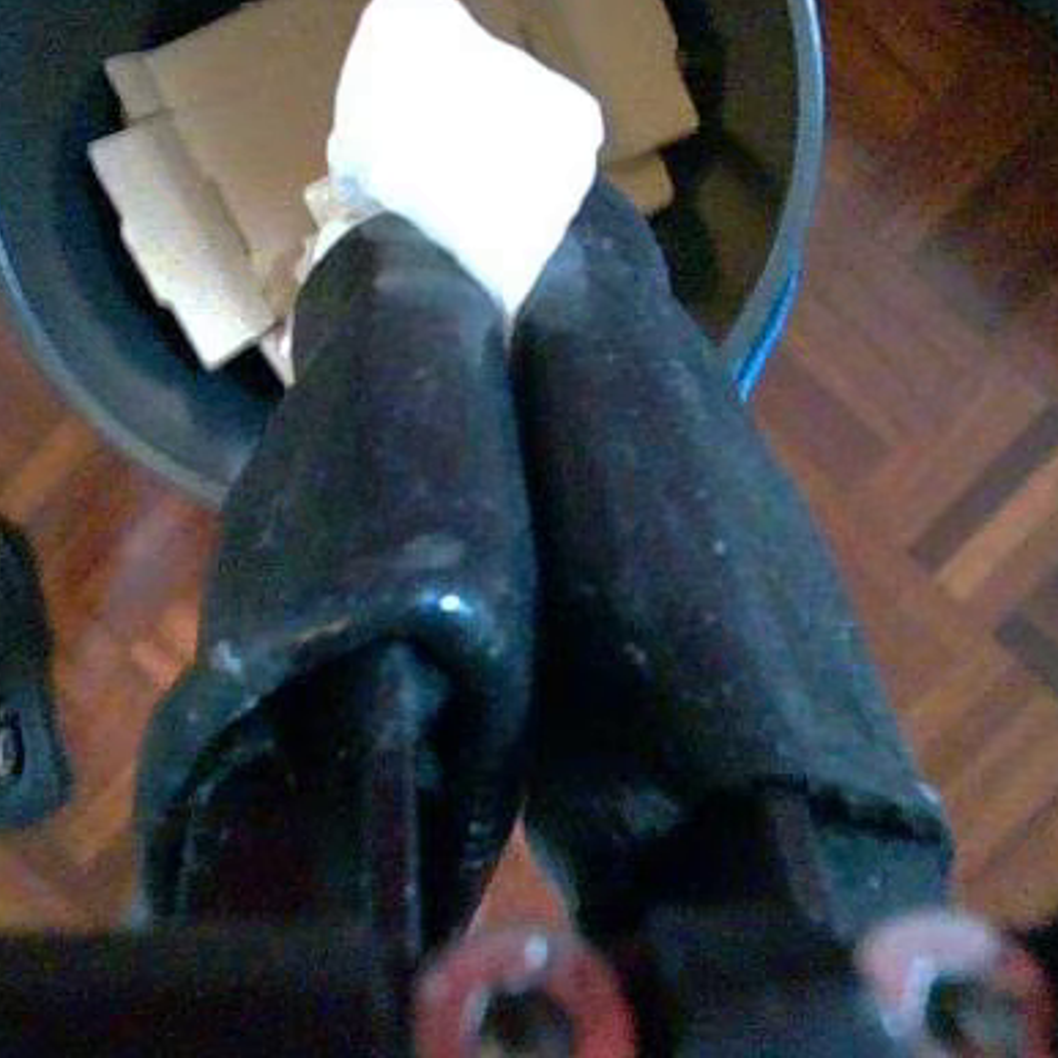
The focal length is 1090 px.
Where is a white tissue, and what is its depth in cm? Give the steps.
Pixel: (468, 140)
Edge pixels: (336, 106), (589, 185)
Size in pixels = sqrt((589 - 336)^2 + (185 - 106)^2) = 265 px
True size ≈ 2.0 cm
Distance = focal length * true size / size in pixels = 1090 * 2.0 / 265 = 8.2 cm
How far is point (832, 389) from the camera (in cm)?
65.7
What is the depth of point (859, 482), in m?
0.661
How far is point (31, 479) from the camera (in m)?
0.680
